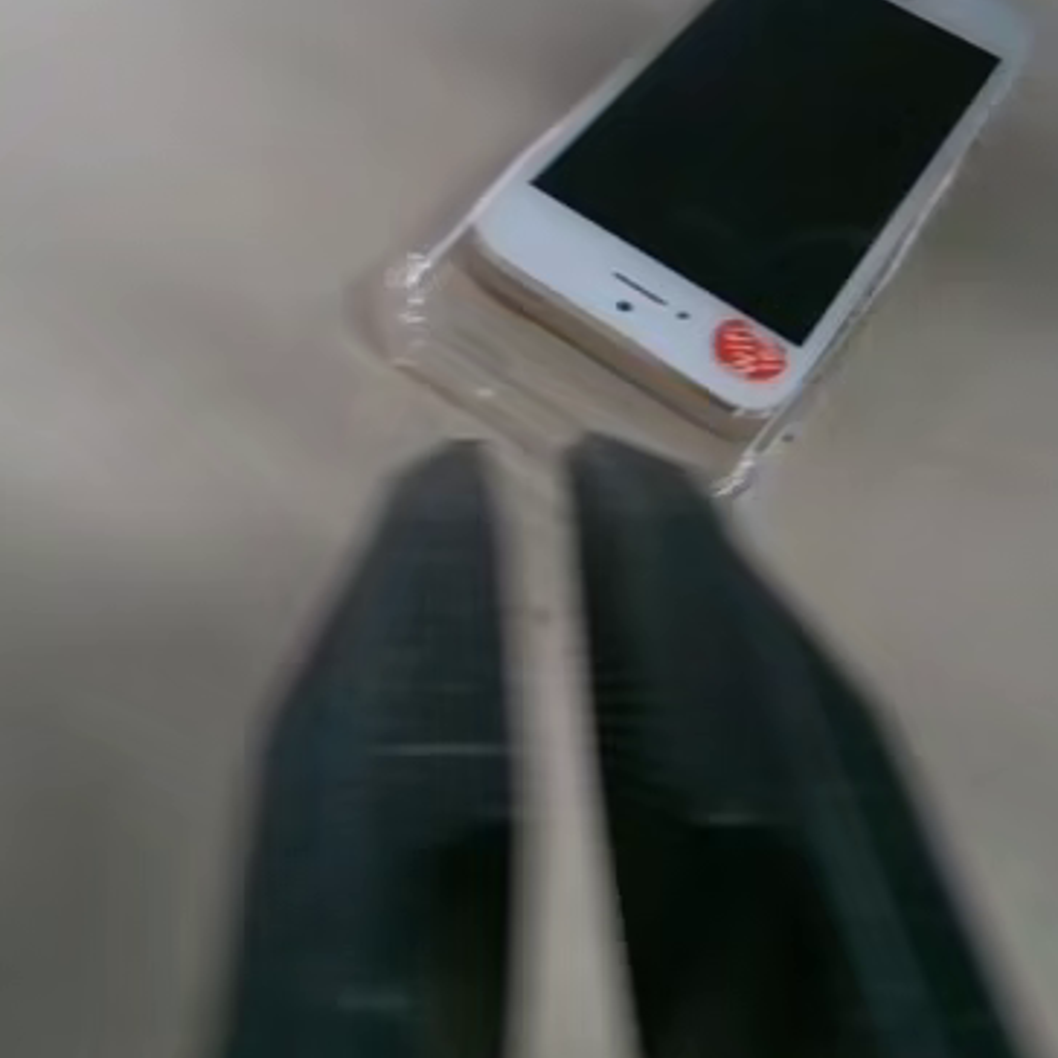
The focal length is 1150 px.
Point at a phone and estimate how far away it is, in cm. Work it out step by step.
Pixel: (704, 219)
Edges: (633, 62), (897, 248)
Apparent span = √((897 − 633)² + (248 − 62)²) = 323 px
Physical span ≈ 5.2 cm
Depth = focal length × physical span ÷ apparent span = 1150 × 5.2 ÷ 323 = 18.5 cm
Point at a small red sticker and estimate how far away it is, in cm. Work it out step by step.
Pixel: (742, 350)
Edges: (717, 328), (778, 377)
Apparent span = √((778 − 717)² + (377 − 328)²) = 78 px
Physical span ≈ 1.1 cm
Depth = focal length × physical span ÷ apparent span = 1150 × 1.1 ÷ 78 = 16.2 cm
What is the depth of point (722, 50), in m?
0.195
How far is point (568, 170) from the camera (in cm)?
17.3
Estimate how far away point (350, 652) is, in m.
0.069
